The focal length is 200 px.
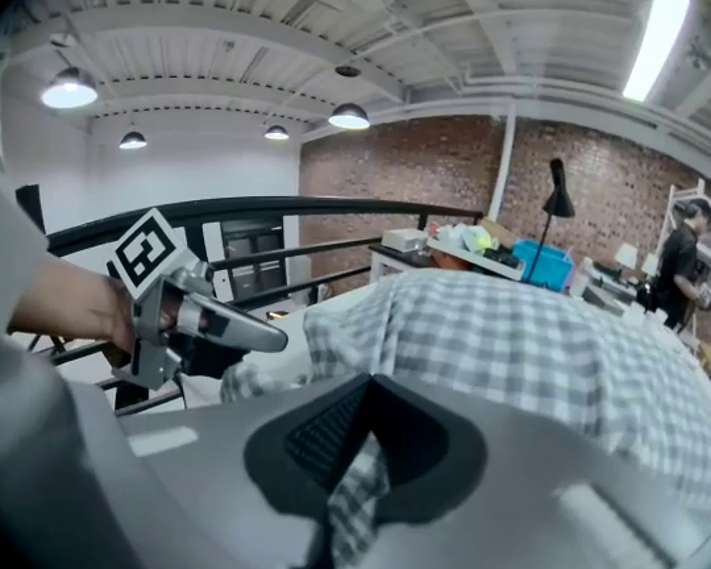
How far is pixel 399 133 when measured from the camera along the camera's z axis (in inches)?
119.23

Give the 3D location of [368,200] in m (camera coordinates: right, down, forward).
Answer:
(0.062, -0.435, 0.983)

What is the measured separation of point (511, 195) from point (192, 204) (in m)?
3.070

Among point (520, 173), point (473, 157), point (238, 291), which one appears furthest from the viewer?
point (238, 291)

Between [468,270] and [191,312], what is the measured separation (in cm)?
83.2

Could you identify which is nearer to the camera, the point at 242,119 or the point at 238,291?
the point at 242,119

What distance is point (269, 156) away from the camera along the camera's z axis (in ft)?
16.345

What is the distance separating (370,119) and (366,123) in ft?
5.898

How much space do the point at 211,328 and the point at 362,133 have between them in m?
4.814

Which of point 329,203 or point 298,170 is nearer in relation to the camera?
point 329,203

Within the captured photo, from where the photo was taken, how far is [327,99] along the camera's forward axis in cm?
340.9

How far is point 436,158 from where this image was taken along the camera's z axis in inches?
105.04

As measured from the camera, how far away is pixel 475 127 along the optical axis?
2.059 metres

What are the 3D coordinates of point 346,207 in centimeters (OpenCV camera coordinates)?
(-4.4, -37.1, 92.0)

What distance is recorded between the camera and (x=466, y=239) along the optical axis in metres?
0.691

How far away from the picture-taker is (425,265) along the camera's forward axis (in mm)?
828

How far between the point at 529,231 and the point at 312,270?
229.52 inches

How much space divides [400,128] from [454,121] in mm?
1050

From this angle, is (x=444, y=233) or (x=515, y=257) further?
(x=444, y=233)

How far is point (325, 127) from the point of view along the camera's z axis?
4.244 meters

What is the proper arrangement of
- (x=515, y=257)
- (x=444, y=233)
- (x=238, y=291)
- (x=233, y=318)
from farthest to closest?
(x=238, y=291)
(x=444, y=233)
(x=515, y=257)
(x=233, y=318)

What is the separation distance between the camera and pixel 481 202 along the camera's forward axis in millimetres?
2346

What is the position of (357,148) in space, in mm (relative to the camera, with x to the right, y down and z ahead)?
(6, -3015, 3877)
